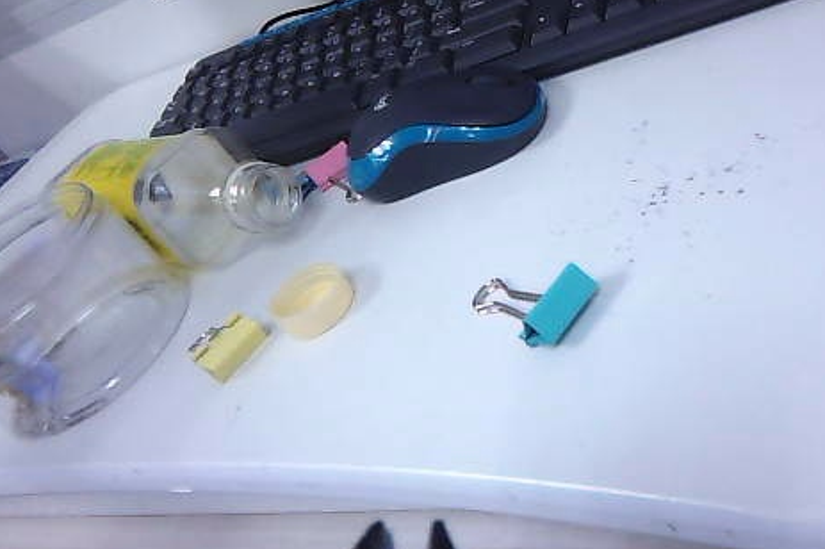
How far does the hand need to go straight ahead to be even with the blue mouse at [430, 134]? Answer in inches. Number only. 9.8
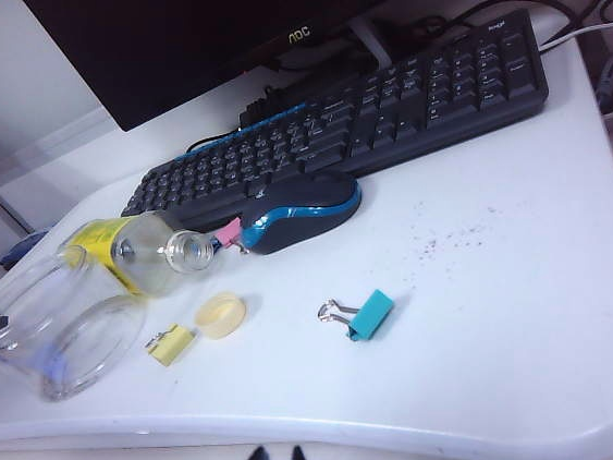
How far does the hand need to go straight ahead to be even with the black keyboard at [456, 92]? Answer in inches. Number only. 12.5
